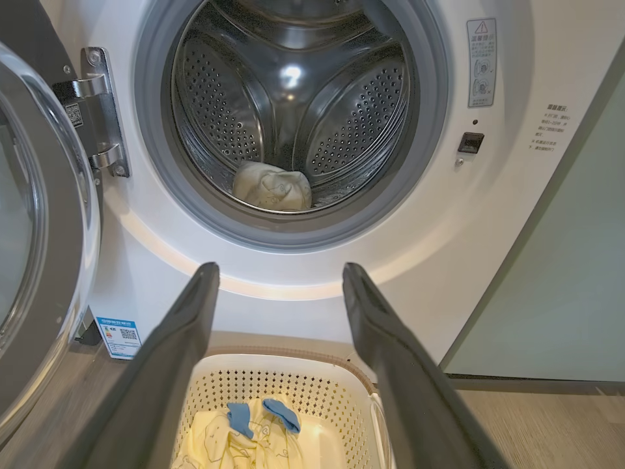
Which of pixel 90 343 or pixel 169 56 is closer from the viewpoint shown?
pixel 169 56

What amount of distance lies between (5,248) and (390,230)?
15.58 inches

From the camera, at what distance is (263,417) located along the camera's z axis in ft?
1.628

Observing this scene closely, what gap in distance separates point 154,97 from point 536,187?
42.0 cm

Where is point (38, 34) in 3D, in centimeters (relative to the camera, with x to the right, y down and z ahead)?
(-21.2, -15.5, 21.5)

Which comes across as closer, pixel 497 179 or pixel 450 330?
pixel 497 179

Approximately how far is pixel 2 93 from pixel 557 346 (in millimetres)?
737

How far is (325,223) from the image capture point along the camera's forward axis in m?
0.424

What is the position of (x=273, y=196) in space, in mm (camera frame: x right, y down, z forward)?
(-68, -65, 546)

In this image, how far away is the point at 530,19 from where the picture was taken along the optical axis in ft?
0.882

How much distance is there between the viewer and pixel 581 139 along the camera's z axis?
0.331 metres

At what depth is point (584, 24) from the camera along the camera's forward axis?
26.9cm

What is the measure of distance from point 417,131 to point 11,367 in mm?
419

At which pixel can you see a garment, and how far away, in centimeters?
(271, 187), 54.7 centimeters

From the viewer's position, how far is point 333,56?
612 mm

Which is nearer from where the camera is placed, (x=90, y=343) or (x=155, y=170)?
(x=155, y=170)

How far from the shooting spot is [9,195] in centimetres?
22.4

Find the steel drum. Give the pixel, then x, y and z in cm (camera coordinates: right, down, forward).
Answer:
[290,97], at (-4.5, -28.7, 65.9)

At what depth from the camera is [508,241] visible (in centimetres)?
40.5
